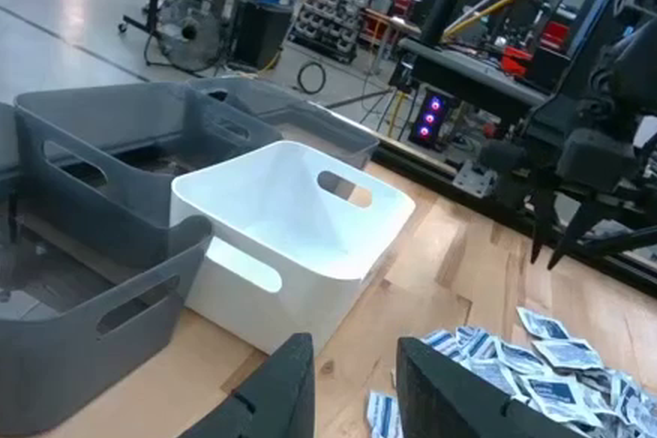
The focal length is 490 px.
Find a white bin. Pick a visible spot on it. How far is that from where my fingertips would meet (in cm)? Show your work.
Where the fingertips would meet: at (361, 352), depth ≈ 11.0 cm
White bin: at (300, 243), depth ≈ 48.0 cm
Forward = object depth − fingertip depth = 48.0 − 11.0 = 37.0 cm
Right of the fingertips ≈ -2.5 cm
Down from the fingertips ≈ -4.2 cm
Distance = √(forward² + right² + down²) = √(37.0² + (-2.5)² + (-4.2)²) = 37.3 cm
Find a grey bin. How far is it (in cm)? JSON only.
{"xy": [9, 284], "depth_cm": 34.4}
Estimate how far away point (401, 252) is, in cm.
56.4
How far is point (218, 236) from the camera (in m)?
0.30
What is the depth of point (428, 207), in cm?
69.9
